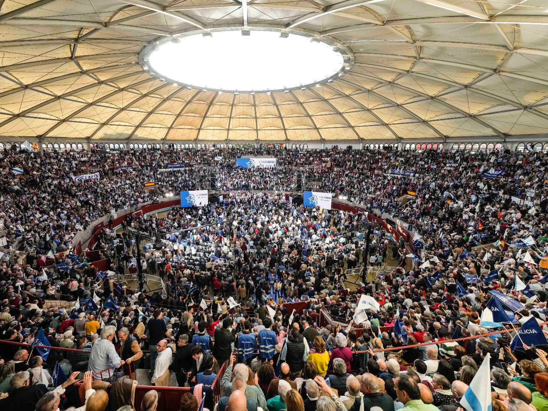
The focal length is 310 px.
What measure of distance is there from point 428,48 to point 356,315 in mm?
17097

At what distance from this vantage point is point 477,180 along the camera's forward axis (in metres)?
29.9

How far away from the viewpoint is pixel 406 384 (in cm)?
405

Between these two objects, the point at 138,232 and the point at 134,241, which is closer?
the point at 138,232

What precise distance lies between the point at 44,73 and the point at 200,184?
85.0ft

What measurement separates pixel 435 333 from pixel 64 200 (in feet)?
103

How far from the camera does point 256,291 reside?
17.1 metres

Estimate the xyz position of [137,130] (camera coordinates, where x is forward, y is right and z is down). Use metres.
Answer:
(44.05, -20.44, -11.15)

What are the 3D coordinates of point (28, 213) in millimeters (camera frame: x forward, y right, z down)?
(21926, -18781, 592)

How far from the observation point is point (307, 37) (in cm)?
2015

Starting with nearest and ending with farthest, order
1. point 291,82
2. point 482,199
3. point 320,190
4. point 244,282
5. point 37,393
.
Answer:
point 37,393 → point 244,282 → point 482,199 → point 291,82 → point 320,190

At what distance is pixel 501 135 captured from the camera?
3513 cm

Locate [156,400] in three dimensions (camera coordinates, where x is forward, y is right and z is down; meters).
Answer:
(3.48, -1.38, 2.27)

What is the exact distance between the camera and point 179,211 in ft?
114

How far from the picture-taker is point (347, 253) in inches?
918

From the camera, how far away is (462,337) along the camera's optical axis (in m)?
7.68

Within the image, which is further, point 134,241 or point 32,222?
point 134,241

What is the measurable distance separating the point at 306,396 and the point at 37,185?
33.9m

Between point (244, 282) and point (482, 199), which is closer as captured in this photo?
point (244, 282)

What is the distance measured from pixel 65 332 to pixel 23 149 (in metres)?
35.9

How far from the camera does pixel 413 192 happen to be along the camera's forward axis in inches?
1343

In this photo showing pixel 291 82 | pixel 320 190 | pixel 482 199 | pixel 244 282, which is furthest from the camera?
pixel 320 190

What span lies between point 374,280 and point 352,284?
2042mm
